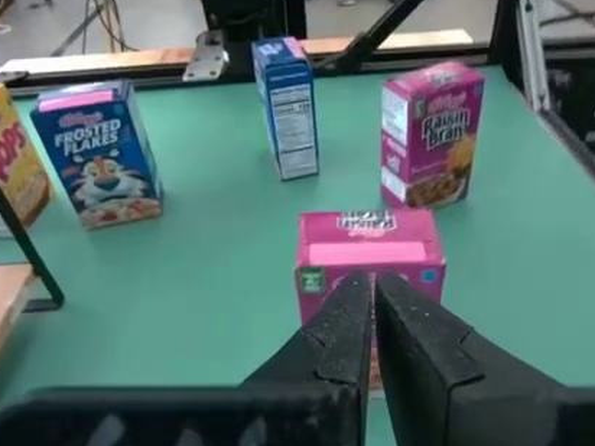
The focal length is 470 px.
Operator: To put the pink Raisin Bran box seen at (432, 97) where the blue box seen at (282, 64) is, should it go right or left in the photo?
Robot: left
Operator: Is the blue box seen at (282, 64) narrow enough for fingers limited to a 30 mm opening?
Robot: no
